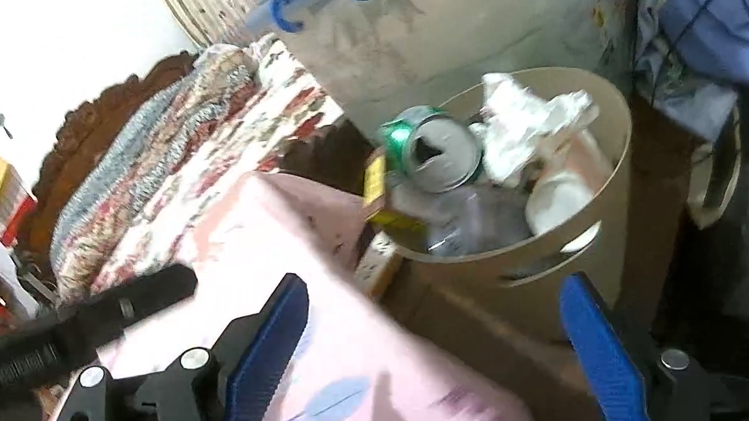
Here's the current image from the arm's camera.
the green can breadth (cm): 7.4
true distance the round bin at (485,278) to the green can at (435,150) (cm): 9.7
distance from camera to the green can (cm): 28.4
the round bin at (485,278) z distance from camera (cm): 24.9
